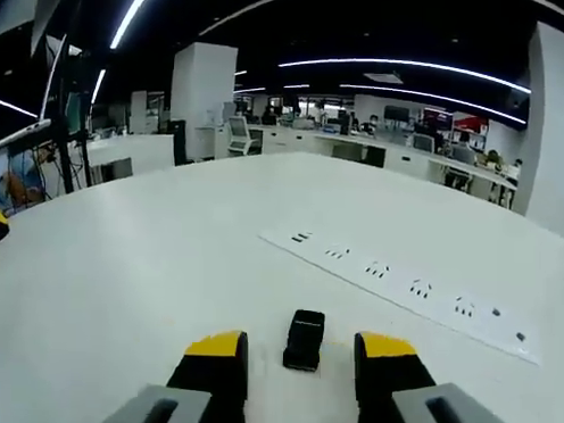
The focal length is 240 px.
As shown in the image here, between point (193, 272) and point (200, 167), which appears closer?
point (193, 272)

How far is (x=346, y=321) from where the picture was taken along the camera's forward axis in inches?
5.81

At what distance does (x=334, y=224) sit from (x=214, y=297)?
0.627 ft

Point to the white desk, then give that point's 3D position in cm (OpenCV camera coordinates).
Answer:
[108,301], at (-13.9, 6.7, 14.3)

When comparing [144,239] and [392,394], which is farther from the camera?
[144,239]

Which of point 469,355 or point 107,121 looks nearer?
point 469,355

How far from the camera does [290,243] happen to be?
0.25m

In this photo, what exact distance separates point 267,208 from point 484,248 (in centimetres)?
33.6

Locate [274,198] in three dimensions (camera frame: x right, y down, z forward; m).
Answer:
(-0.012, -0.022, 0.397)

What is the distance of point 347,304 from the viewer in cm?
16.4

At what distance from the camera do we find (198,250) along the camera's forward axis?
227 millimetres

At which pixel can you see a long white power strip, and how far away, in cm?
(398,290), 17.9 cm

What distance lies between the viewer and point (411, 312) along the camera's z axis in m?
0.15

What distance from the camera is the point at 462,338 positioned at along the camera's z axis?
119mm

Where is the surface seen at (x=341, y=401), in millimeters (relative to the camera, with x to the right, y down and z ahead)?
(29, 96, 90)

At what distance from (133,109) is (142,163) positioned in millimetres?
4130

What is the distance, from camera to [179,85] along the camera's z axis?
4.29 metres

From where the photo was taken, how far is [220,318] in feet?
0.48

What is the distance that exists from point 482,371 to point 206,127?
4739 mm

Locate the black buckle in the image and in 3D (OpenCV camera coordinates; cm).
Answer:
(304, 339), at (1.1, 7.1, 12.0)
